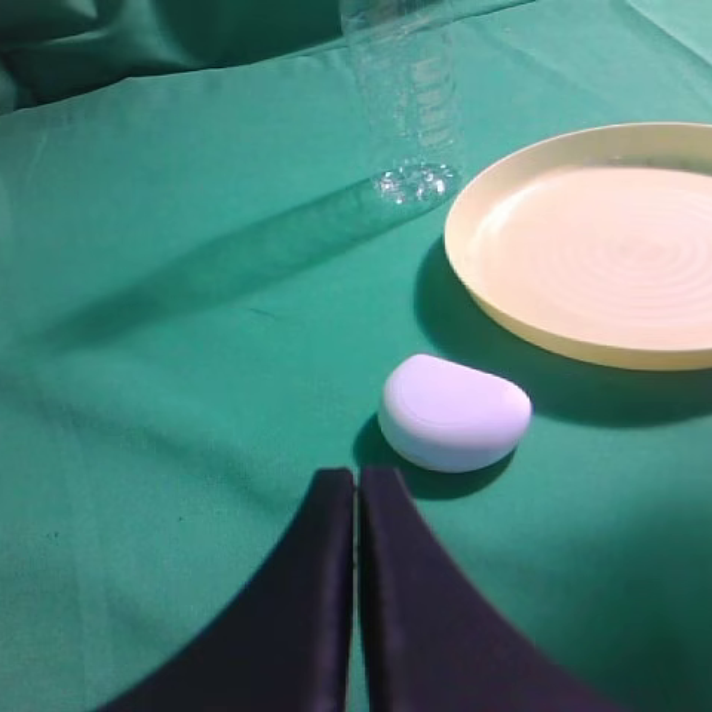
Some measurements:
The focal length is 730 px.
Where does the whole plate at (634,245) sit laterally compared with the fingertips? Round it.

About 14 centimetres to the right.

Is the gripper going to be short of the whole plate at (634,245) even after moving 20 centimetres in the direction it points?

yes

